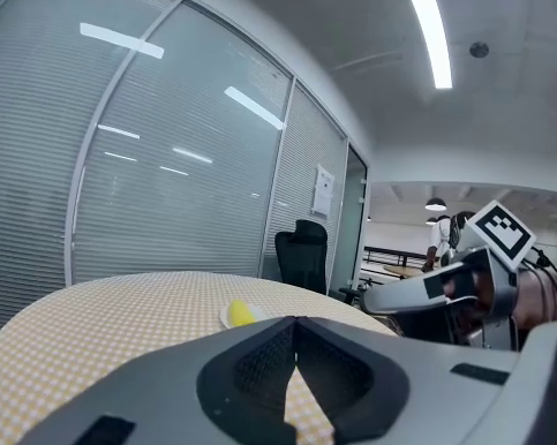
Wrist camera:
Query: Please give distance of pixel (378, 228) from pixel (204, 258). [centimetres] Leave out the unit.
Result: 379.4
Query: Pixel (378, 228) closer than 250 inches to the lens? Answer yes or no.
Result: yes
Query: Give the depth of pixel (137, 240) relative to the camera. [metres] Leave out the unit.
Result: 0.681
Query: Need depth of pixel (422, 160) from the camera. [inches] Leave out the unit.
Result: 88.5
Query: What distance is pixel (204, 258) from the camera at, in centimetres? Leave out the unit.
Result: 92.1
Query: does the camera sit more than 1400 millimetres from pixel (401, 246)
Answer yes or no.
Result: yes
